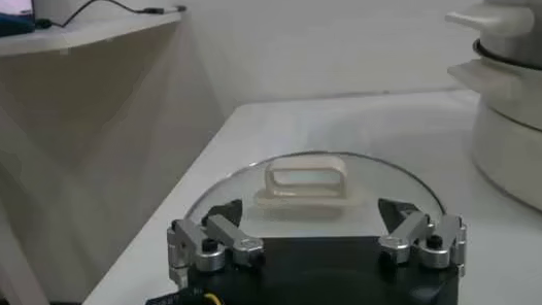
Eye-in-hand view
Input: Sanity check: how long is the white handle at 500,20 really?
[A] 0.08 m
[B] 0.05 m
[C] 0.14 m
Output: A
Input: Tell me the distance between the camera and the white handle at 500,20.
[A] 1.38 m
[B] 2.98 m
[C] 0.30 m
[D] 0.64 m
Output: C
